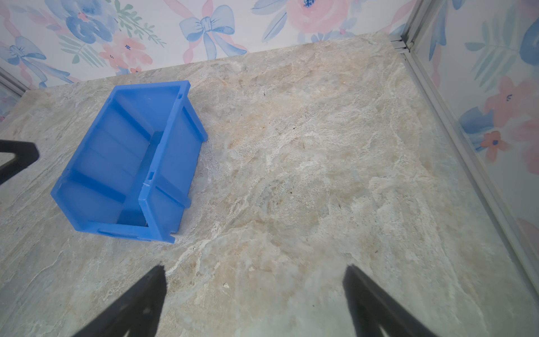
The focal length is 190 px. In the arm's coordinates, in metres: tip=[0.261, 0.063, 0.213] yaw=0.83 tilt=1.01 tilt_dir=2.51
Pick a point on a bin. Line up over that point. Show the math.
Bin: pixel (174, 152)
Where the gripper would land: (278, 282)
Error right in the image ≈ -0.151 m
Error up in the image ≈ 0.170 m
Image right, in the arm's axes = (cos(yaw), sin(yaw)) = (cos(0.83), sin(0.83)) = (0.675, 0.738)
Image up, in the arm's axes = (-sin(yaw), cos(yaw)) = (-0.738, 0.675)
Move = error right × image right + error up × image up = -0.151 × (0.675, 0.738) + 0.170 × (-0.738, 0.675) = (-0.227, 0.003) m
Target = tip + move = (0.261, 0.063) + (-0.227, 0.003) = (0.034, 0.066) m
Length of the move = √((-0.227)² + 0.003²) = 0.227 m
Lined up before moving (within 0.02 m)? 0.227 ≥ 0.02, so no
